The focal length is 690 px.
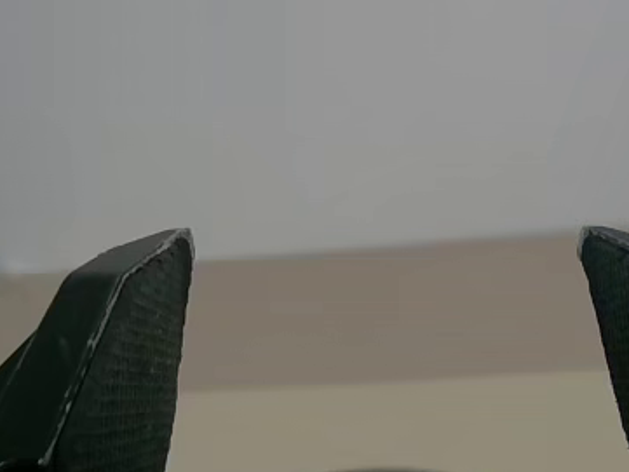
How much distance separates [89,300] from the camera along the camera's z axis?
7.3 cm

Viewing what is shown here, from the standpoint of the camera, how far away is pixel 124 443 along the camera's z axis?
0.239 feet

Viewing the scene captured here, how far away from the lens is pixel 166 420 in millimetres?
91

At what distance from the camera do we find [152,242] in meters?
0.10

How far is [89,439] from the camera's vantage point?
65 mm

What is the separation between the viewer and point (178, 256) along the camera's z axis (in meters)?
0.10

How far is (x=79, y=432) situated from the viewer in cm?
6.3

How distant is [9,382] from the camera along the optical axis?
0.215 ft

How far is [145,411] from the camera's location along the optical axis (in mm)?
81

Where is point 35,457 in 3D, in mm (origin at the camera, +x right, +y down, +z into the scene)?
(-23, 18, 59)
